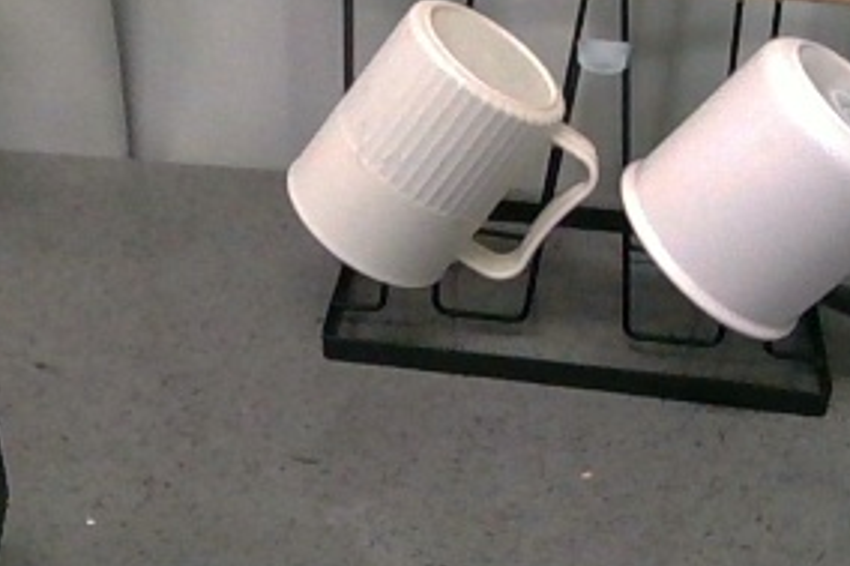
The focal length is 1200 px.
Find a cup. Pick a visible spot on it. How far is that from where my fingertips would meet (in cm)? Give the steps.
Where the fingertips would meet: pixel (466, 444), depth ≈ 10.0 cm
Cup: pixel (453, 109), depth ≈ 45.4 cm
Forward = object depth − fingertip depth = 45.4 − 10.0 = 35.4 cm
Right of the fingertips ≈ 2.3 cm
Down from the fingertips ≈ -4.8 cm
Straight-line distance = √(forward² + right² + down²) = √(35.4² + 2.3² + (-4.8)²) = 35.8 cm
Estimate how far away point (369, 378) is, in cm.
53.3
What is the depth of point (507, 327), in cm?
56.0
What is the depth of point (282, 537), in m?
0.454
